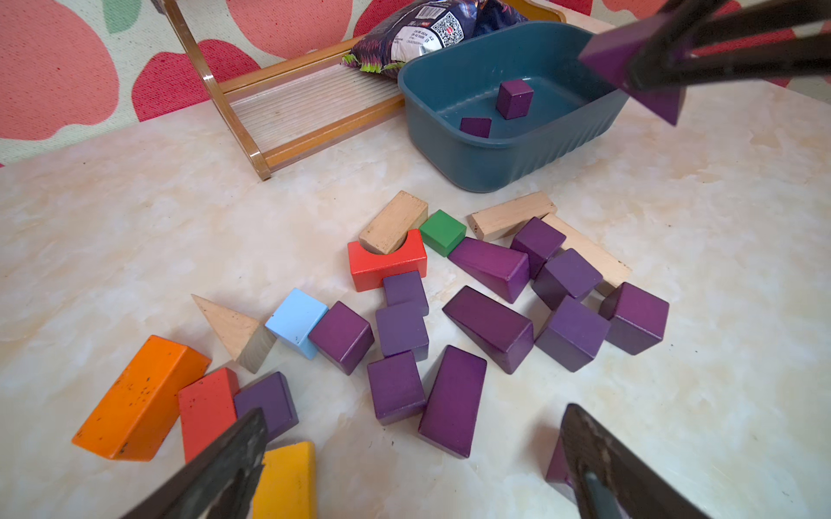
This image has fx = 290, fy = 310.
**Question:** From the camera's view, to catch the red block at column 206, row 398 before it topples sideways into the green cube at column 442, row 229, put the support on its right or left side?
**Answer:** Right.

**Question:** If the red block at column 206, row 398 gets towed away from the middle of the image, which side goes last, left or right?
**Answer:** Right.

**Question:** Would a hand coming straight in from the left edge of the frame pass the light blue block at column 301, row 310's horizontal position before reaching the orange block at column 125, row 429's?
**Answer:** No.

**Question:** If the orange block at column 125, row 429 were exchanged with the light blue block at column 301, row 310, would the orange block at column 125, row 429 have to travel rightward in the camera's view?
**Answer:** Yes.

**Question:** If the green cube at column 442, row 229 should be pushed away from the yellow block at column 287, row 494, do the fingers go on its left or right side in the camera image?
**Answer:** Left.

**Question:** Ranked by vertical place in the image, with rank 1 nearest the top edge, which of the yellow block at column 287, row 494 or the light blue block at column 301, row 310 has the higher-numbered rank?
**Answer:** The yellow block.

